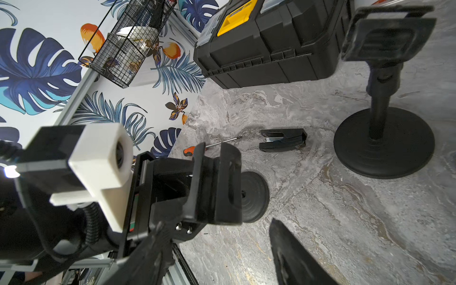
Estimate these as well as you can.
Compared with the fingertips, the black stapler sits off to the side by 14 centimetres right.
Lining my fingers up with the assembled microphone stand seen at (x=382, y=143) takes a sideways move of 25 centimetres right.
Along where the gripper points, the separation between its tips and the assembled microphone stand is 16 centimetres.
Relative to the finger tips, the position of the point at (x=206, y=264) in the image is lower.
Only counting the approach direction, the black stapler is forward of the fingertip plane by 25 centimetres.
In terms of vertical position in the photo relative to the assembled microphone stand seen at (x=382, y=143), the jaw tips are further down.
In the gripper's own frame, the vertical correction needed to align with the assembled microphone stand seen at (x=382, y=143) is 3 centimetres down.
